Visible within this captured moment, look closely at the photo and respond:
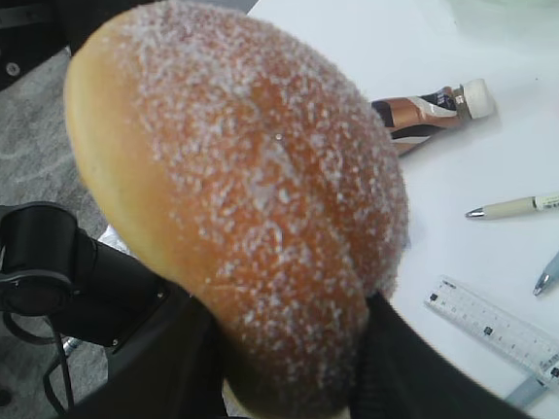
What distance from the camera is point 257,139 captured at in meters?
0.085

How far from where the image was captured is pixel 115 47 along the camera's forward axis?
0.303 feet

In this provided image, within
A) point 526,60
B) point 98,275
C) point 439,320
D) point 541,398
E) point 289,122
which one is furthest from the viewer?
point 98,275

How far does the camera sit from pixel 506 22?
46.0cm

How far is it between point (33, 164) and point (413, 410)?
3.325 m

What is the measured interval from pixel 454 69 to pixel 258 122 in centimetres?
44.6

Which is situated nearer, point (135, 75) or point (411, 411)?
point (411, 411)

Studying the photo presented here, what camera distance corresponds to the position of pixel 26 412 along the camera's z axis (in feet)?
6.320

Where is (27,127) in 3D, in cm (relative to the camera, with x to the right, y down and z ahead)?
(-172.1, -56.0, 330.2)

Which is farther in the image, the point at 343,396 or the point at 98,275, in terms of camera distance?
the point at 98,275

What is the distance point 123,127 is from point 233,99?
0.82 inches

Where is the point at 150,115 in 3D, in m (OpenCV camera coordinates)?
(-0.023, -0.017, 0.086)

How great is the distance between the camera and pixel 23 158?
3.121 meters

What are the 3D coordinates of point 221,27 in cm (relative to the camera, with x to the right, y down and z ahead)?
(-1.2, -3.7, 9.7)

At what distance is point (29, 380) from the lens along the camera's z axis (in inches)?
78.91

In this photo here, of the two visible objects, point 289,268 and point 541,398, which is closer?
point 289,268

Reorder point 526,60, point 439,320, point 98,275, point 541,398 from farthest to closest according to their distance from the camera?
point 98,275 → point 526,60 → point 439,320 → point 541,398

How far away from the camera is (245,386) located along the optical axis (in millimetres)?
97

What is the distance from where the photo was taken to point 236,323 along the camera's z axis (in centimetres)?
8.9

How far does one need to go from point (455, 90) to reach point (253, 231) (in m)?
0.380

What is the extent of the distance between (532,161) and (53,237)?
42.1 cm

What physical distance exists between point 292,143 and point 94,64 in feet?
0.136

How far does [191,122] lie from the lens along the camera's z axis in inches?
3.36
